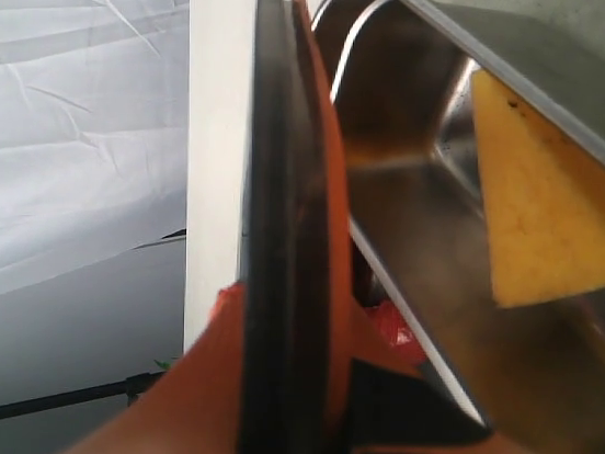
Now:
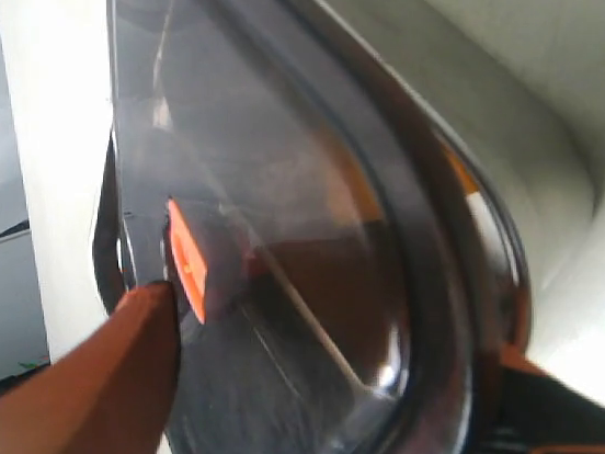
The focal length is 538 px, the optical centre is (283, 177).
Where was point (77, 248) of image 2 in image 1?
[225, 269]
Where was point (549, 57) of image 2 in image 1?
out of view
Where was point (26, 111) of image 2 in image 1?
[200, 133]
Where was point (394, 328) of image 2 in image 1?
moved
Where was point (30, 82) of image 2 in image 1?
[208, 108]
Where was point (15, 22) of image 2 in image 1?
[204, 53]
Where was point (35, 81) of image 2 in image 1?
[213, 108]
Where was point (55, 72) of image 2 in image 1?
[232, 103]
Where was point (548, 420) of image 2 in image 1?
on the gripper
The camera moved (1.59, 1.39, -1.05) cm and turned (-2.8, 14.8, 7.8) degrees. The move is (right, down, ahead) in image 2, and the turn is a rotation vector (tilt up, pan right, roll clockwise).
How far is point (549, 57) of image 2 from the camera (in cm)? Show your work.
In image 1: out of view, so can't triangulate
Estimated depth ≈ 14.3 cm
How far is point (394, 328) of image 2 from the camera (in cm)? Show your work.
In image 1: it moved, so can't triangulate
Estimated depth ≈ 8.4 cm
